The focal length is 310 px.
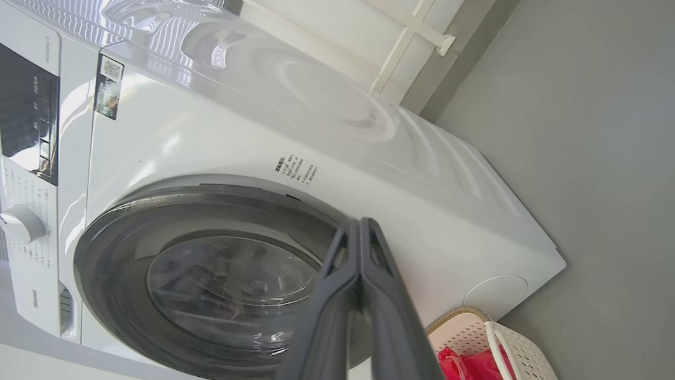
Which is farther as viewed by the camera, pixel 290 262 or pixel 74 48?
pixel 290 262

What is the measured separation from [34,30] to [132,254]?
0.282 m

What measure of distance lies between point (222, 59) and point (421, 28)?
3.072 ft

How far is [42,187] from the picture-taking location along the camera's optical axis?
418 mm

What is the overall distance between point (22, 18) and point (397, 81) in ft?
3.819

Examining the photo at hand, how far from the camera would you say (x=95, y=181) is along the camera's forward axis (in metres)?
0.410

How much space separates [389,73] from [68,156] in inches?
41.25

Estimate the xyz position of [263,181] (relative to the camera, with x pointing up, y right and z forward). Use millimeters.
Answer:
(11, -96, 404)

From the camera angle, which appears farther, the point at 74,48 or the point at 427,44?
the point at 427,44

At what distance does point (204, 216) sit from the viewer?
39.4 cm

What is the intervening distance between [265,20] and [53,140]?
992mm

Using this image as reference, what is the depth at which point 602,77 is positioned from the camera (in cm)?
60.5

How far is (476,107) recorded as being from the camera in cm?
100.2

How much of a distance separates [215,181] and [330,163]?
0.473 ft

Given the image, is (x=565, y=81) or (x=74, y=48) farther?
(x=565, y=81)

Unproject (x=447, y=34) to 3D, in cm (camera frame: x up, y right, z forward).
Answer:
(62.4, 44.2, 125.3)

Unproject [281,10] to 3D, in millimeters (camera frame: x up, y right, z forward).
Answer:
(669, -209, 1189)

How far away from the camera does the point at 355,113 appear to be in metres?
0.559

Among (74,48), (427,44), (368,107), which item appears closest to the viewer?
(74,48)

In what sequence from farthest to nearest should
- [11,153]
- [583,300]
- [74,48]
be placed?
[583,300]
[11,153]
[74,48]

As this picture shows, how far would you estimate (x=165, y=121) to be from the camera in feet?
1.214

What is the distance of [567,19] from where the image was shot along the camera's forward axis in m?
0.769

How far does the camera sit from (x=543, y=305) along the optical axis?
0.530 m
